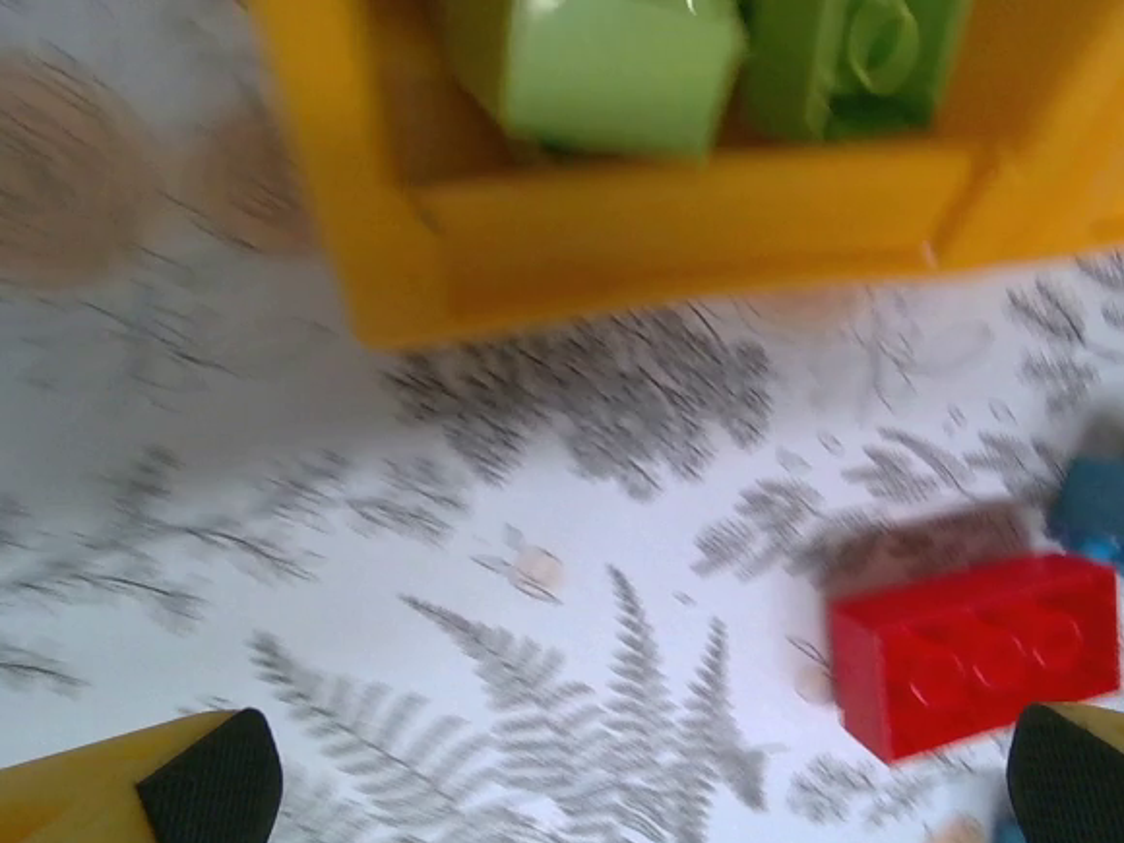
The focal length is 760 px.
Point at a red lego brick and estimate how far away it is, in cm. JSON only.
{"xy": [944, 657], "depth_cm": 16.5}
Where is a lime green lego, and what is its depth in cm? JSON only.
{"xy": [592, 76], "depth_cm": 10.3}
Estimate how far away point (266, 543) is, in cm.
14.6
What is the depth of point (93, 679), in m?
0.141
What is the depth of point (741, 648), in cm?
17.5
